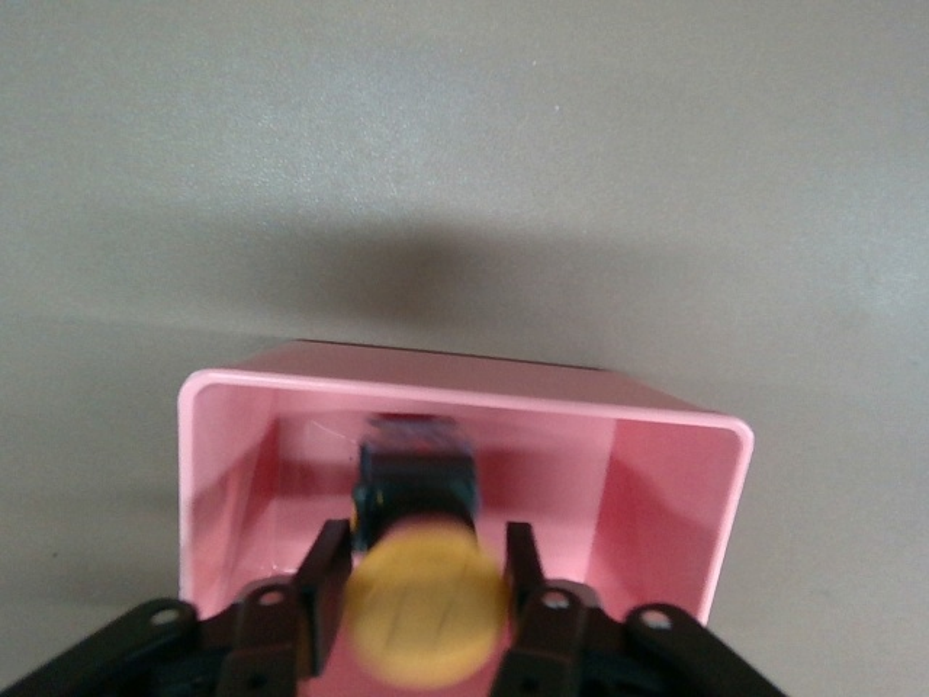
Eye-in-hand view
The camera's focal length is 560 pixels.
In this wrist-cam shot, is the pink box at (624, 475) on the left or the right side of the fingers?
right

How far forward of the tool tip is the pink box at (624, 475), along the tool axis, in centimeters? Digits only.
4.9

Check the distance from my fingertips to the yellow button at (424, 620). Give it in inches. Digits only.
1.4

